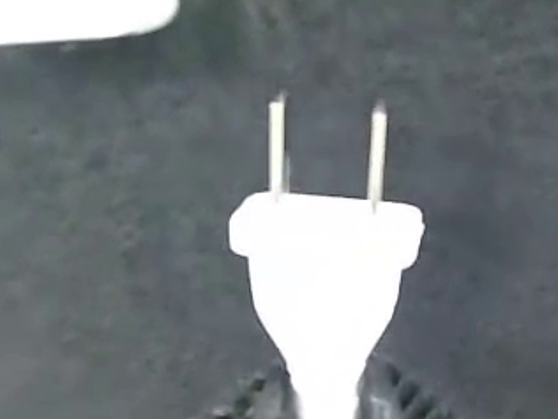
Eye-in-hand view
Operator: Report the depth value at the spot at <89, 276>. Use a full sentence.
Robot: The spot at <89, 276> is at a depth of 143 mm.
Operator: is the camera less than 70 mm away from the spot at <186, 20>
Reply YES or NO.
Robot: NO
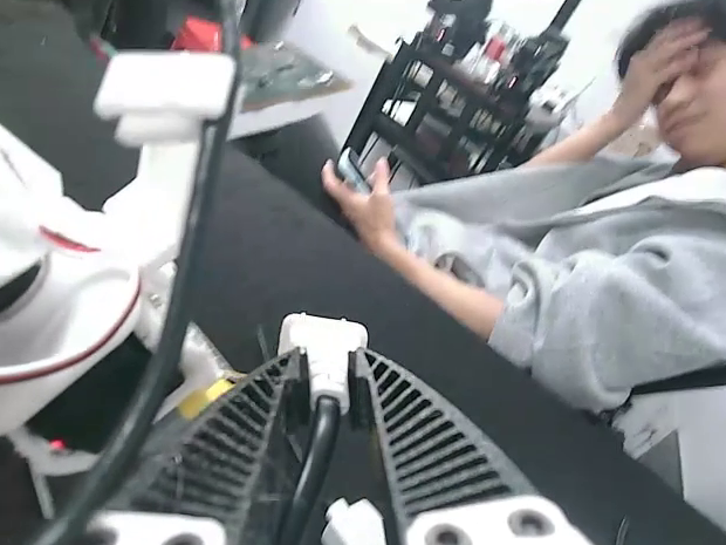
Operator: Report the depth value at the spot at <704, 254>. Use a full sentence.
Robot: The spot at <704, 254> is at a depth of 494 mm.
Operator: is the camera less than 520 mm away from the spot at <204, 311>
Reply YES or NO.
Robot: YES
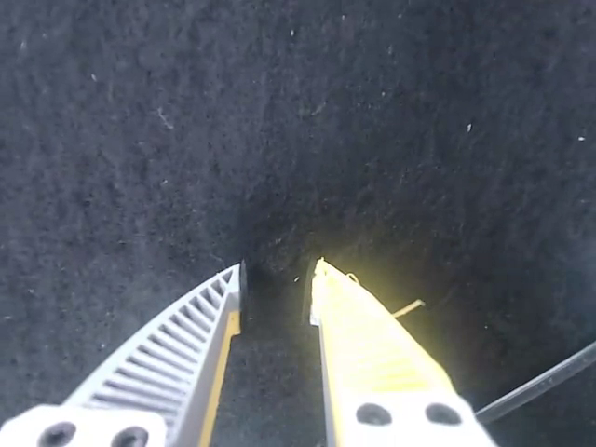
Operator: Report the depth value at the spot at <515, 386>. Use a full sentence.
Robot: The spot at <515, 386> is at a depth of 134 mm.
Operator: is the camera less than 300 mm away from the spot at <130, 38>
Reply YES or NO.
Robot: YES
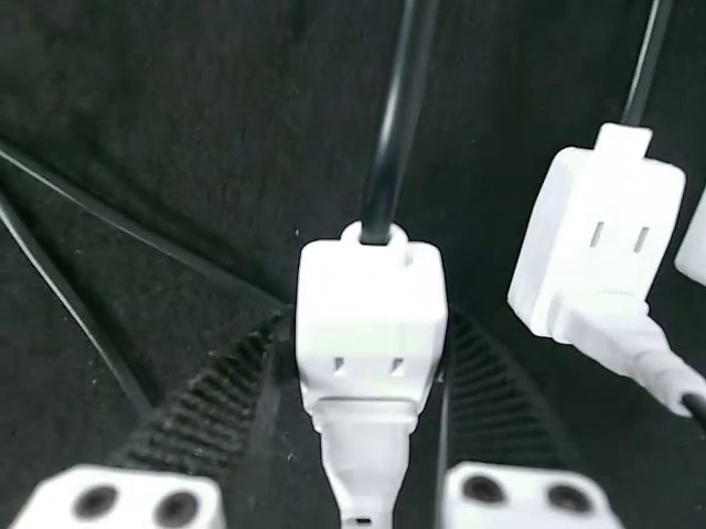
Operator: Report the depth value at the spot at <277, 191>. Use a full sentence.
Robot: The spot at <277, 191> is at a depth of 142 mm.
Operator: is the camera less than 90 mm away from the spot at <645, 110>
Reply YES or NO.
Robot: NO
